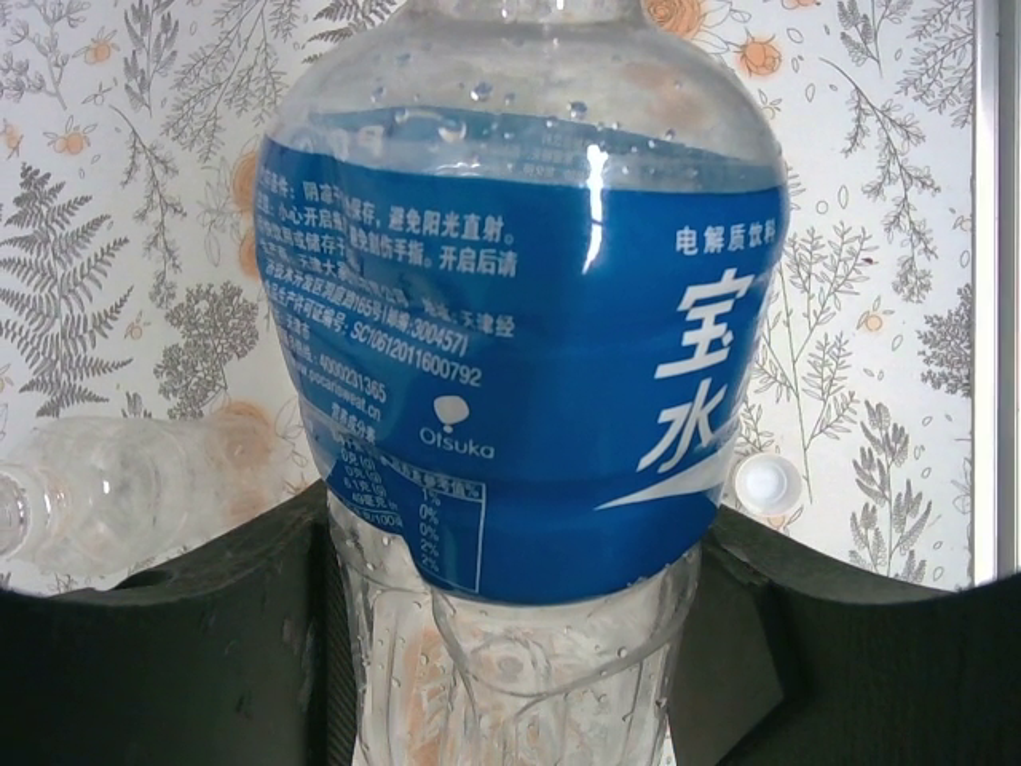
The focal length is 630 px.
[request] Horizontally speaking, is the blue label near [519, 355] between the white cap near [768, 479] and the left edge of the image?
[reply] Yes.
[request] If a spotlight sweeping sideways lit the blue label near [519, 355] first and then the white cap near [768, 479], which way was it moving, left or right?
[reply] Right.
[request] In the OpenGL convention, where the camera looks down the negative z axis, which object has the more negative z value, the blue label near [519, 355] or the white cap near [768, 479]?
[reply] The white cap.
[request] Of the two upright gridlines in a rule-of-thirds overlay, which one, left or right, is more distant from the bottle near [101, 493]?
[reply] Right.
